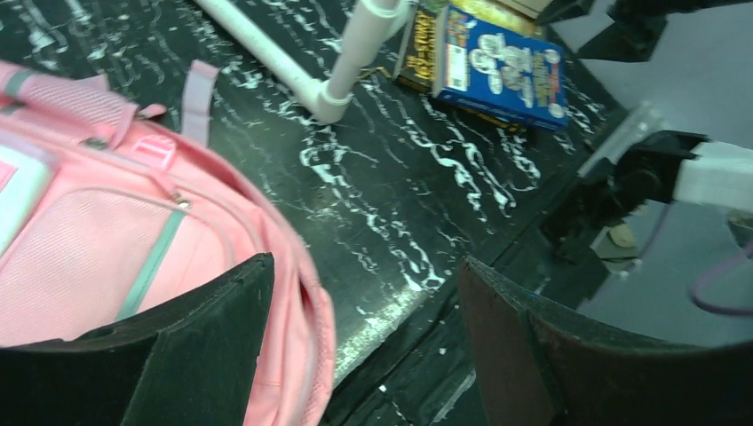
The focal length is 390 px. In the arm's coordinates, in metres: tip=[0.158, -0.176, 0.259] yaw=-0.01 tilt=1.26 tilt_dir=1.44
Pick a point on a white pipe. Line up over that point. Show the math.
White pipe: at (377, 19)
Going straight down, the gripper lands at: (292, 310)
Offset right in the image: about 0.038 m
Offset up in the image: about 0.215 m
Image right, in the arm's axes = (cos(yaw), sin(yaw)) = (cos(-0.01), sin(-0.01)) = (1.000, -0.010)
Image up, in the arm's axes = (-sin(yaw), cos(yaw)) = (0.010, 1.000)
Move = offset right * image right + offset up * image up = 0.038 * (1.000, -0.010) + 0.215 * (0.010, 1.000) = (0.040, 0.215) m
Goal = tip + move = (0.158, -0.176) + (0.040, 0.215) = (0.198, 0.039) m
Distance to move = sqrt(0.040^2 + 0.215^2) = 0.219 m
Lined up already (within 0.02 m)? 0.219 >= 0.02, so no
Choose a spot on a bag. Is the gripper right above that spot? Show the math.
Bag: at (150, 216)
Going straight down, the gripper lands at: (292, 310)
Offset right in the image: about -0.109 m
Offset up in the image: about 0.065 m
Image right, in the arm's axes = (cos(yaw), sin(yaw)) = (cos(-0.01), sin(-0.01)) = (1.000, -0.010)
Image up, in the arm's axes = (-sin(yaw), cos(yaw)) = (0.010, 1.000)
Move = offset right * image right + offset up * image up = -0.109 * (1.000, -0.010) + 0.065 * (0.010, 1.000) = (-0.108, 0.066) m
Goal = tip + move = (0.158, -0.176) + (-0.108, 0.066) = (0.050, -0.110) m
Distance to move = sqrt((-0.108)^2 + 0.066^2) = 0.127 m
Lined up (within 0.02 m)? 0.127 >= 0.02, so no
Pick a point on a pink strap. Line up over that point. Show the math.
Pink strap: at (202, 74)
Going straight down, the gripper lands at: (292, 310)
Offset right in the image: about -0.101 m
Offset up in the image: about 0.250 m
Image right, in the arm's axes = (cos(yaw), sin(yaw)) = (cos(-0.01), sin(-0.01)) = (1.000, -0.010)
Image up, in the arm's axes = (-sin(yaw), cos(yaw)) = (0.010, 1.000)
Move = offset right * image right + offset up * image up = -0.101 * (1.000, -0.010) + 0.250 * (0.010, 1.000) = (-0.099, 0.251) m
Goal = tip + move = (0.158, -0.176) + (-0.099, 0.251) = (0.059, 0.075) m
Distance to move = sqrt((-0.099)^2 + 0.251^2) = 0.270 m
Lined up already (within 0.02 m)? 0.270 >= 0.02, so no
